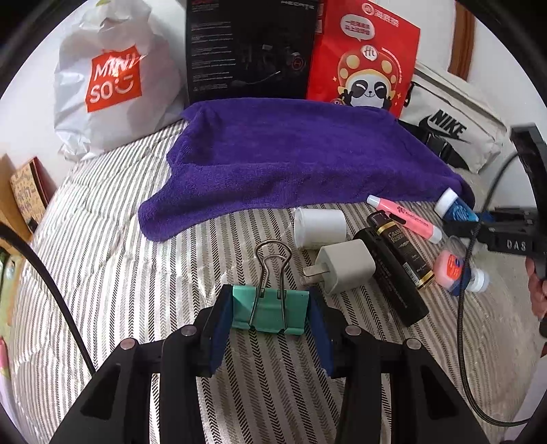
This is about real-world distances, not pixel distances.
(1) If I drew a straight line from the spot at pixel (200, 341) to the spot at pixel (207, 232), how long would it be?
Solution: My estimate is 0.099 meters.
(2) If I drew a straight line from the spot at pixel (101, 228) to the spot at pixel (160, 270), how long would it be?
Solution: My estimate is 0.090 meters.
(3) If I drew a straight line from the spot at pixel (136, 124) to the spot at pixel (218, 114), how long would it be?
Solution: My estimate is 0.127 meters.
(4) Tell me which of the spot at pixel (101, 228) and the spot at pixel (218, 114) is more distant from the lens.
Solution: I'd go with the spot at pixel (218, 114).
(5) Would you say the spot at pixel (160, 270) or the spot at pixel (200, 341) is farther from the camera?
Solution: The more distant is the spot at pixel (160, 270).
